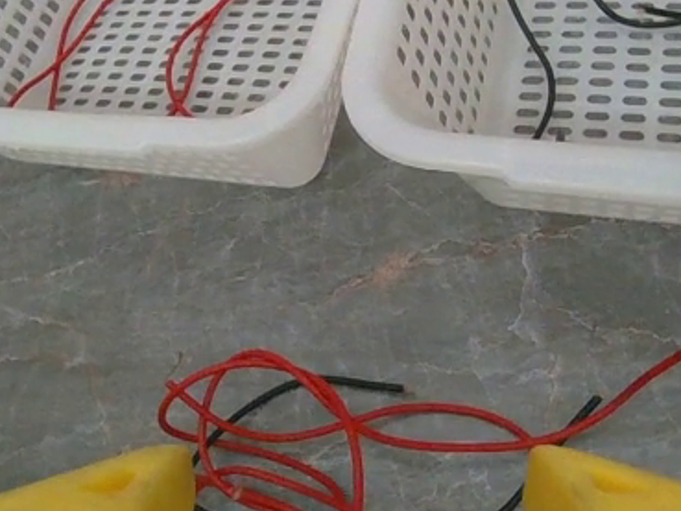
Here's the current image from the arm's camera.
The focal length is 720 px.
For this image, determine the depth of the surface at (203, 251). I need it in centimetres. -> 36.0
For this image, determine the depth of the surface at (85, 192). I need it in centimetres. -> 39.6
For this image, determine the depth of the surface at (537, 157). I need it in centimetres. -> 21.6
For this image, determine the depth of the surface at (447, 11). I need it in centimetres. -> 30.1
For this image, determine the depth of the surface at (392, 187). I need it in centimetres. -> 34.7
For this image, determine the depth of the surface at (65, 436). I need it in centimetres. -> 34.0
